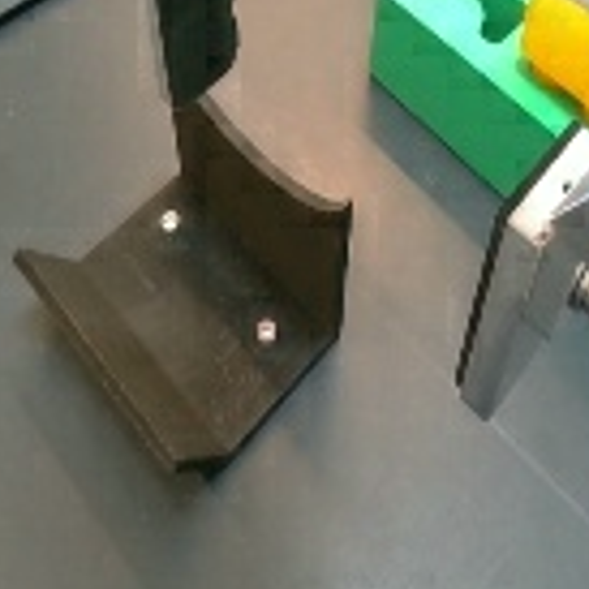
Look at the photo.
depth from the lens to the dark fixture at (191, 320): 33.8 centimeters.
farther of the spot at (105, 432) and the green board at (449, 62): The green board at (449, 62).
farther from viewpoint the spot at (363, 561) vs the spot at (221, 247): The spot at (221, 247).
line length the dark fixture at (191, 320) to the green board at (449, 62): 18.0 centimeters.
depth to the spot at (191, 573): 28.6 centimeters.
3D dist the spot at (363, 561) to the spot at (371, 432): 4.8 centimeters.
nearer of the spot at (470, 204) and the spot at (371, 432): The spot at (371, 432).
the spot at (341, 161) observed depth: 40.0 centimeters.
